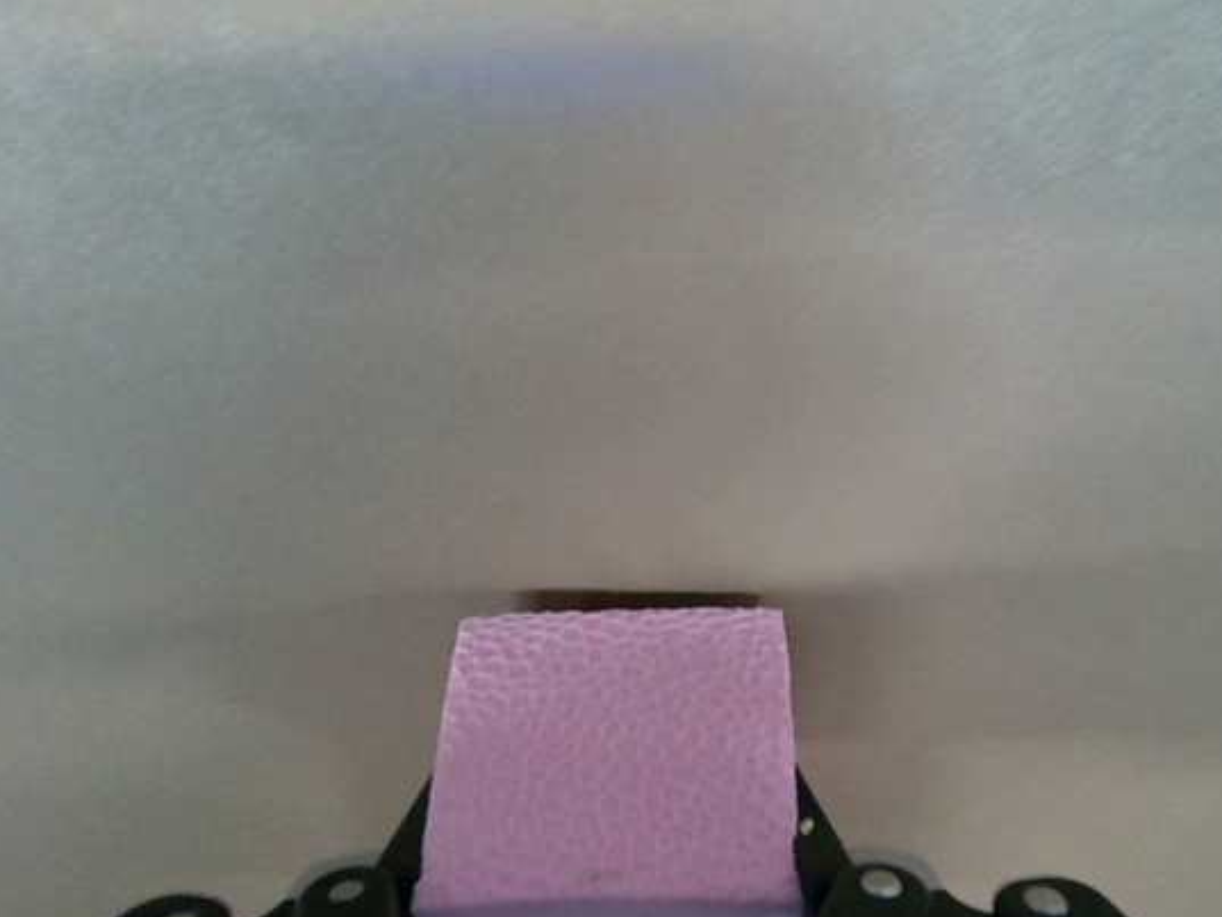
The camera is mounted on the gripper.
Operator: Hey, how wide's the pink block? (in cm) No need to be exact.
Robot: 5 cm
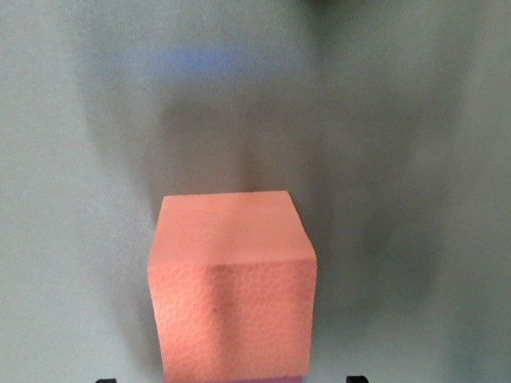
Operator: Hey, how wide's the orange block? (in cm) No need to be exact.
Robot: 6 cm
